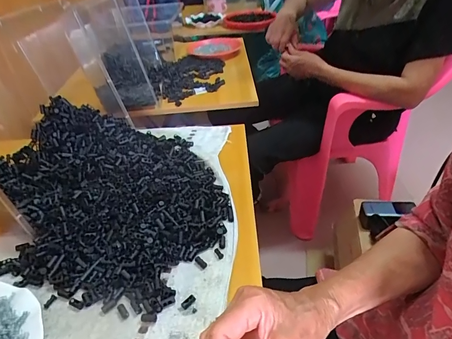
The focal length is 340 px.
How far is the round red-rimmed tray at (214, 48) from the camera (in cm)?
124.5
